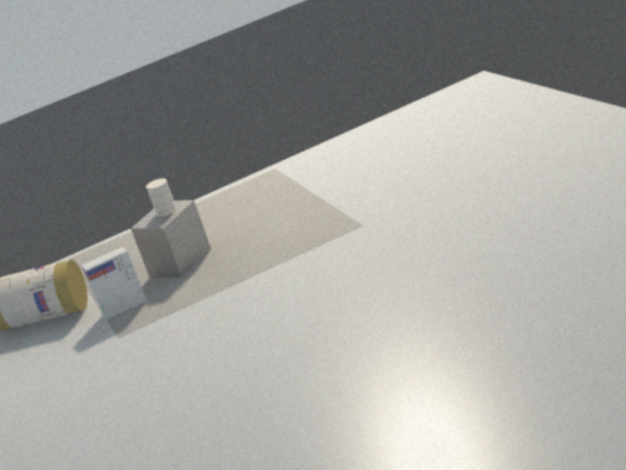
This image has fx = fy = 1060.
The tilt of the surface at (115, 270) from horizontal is 90°.
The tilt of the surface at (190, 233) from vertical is 0°.
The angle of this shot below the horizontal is 25°.
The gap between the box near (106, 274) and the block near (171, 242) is 0.037 m.
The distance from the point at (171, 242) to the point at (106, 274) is 0.081 m.
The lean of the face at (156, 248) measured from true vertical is 0°.
